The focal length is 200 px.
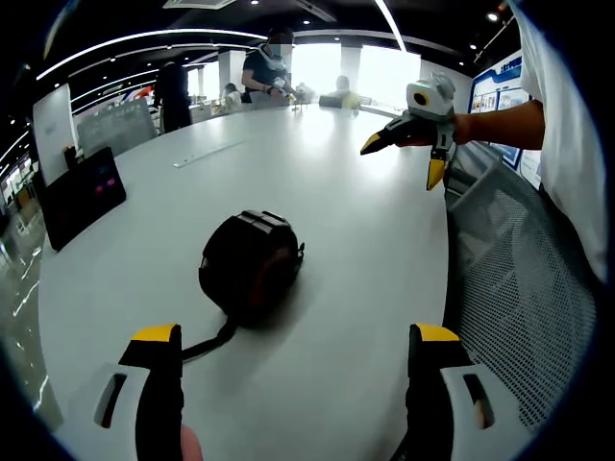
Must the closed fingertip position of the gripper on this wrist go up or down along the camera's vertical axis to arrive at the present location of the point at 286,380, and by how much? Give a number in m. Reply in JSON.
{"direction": "down", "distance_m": 0.063}

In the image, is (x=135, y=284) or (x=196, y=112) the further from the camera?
(x=196, y=112)

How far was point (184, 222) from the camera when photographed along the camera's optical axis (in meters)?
0.28

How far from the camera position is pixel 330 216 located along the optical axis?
30.4 centimetres

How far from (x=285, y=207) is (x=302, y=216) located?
0.107 ft

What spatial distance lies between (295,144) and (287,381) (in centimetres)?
59.1

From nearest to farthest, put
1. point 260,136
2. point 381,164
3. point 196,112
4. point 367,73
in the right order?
1. point 381,164
2. point 260,136
3. point 196,112
4. point 367,73

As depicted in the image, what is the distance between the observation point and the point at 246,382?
12.9cm

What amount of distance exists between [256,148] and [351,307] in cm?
50.8

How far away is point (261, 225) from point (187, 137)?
2.710ft

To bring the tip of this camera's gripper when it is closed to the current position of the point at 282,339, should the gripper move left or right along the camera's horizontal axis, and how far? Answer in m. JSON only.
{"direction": "left", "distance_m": 0.021}

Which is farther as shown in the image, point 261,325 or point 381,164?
point 381,164

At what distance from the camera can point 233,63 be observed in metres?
4.09

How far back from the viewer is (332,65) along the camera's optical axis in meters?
3.84

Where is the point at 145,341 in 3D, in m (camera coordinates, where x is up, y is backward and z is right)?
(-0.054, -0.067, -0.077)

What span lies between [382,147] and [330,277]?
0.752 feet

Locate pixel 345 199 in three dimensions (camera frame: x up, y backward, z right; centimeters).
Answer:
(5.8, -34.4, 7.5)

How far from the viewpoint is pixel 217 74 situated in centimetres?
437.6

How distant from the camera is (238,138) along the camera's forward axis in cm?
63.1

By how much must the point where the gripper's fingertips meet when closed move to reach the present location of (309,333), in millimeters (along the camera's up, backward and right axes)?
(-34, -55, 4)

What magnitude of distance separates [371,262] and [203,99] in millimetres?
6475

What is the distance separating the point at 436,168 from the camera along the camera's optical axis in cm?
23.7

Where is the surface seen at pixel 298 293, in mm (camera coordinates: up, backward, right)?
(-62, -201, -4)

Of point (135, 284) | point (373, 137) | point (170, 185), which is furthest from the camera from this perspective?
point (170, 185)

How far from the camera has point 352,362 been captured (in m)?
0.15

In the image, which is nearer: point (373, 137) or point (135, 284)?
point (135, 284)

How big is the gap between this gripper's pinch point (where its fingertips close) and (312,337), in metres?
0.06
